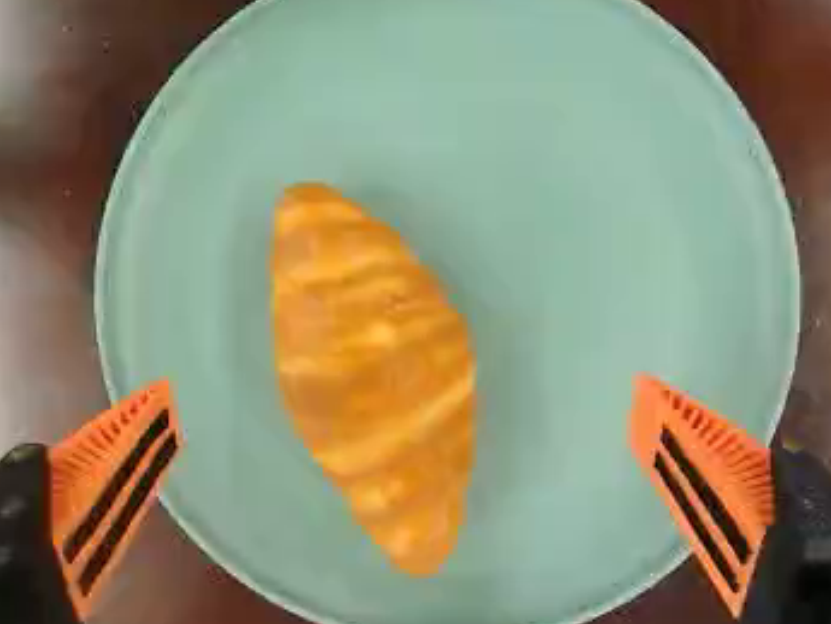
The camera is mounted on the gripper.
Prompt: If the robot kept only the left half of the image, would the green plate at (555, 148) still be visible?
Response: No.

Prompt: Suppose you trimmed away the right half of the picture. Would most of the green plate at (555, 148) remain?
Response: No.

